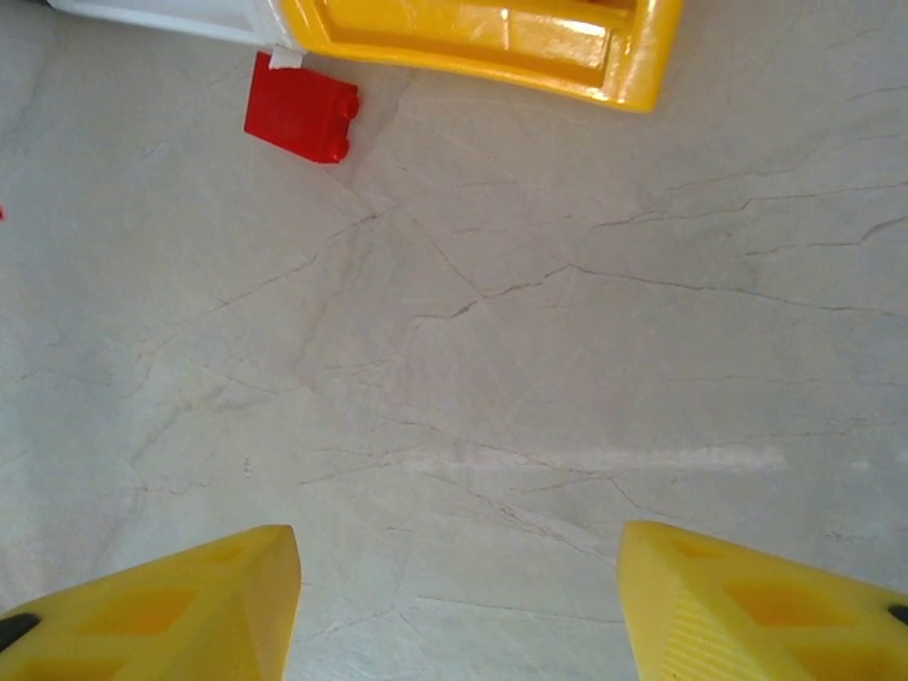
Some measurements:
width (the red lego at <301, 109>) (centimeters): 4.2
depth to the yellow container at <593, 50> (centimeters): 14.9
